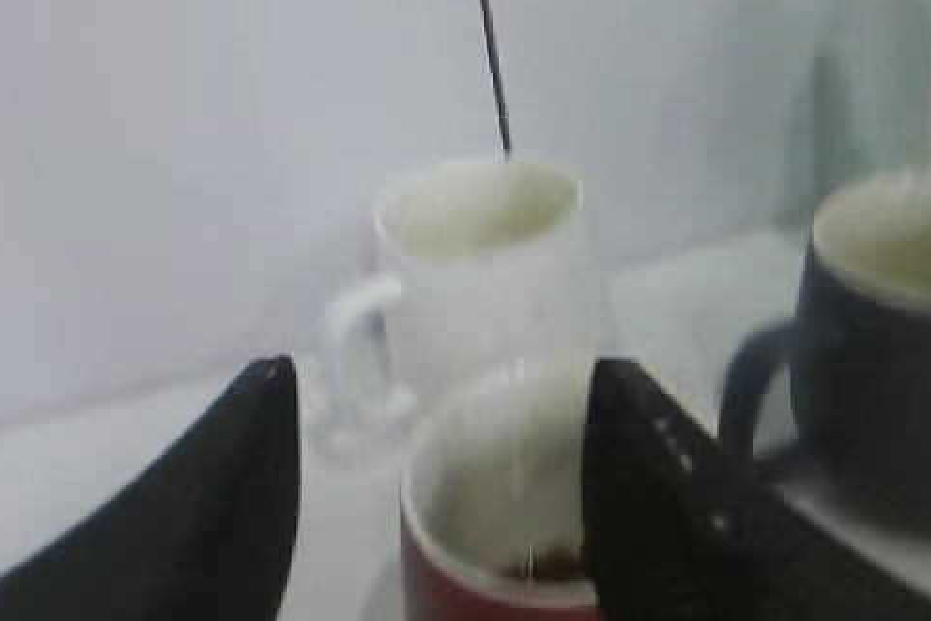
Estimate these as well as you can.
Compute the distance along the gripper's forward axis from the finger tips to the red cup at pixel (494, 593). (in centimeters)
about 5.3 cm
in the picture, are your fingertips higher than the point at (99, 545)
yes
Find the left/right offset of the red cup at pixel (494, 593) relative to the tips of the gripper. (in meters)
right: 0.013 m
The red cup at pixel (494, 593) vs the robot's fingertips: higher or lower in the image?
lower
